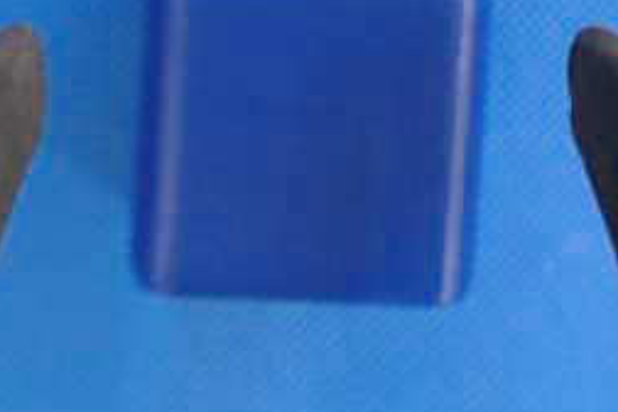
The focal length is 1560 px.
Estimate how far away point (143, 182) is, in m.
0.177
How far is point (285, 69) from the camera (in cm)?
17.5
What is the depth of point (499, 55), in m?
0.215
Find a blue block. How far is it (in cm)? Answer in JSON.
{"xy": [315, 77], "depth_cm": 17.5}
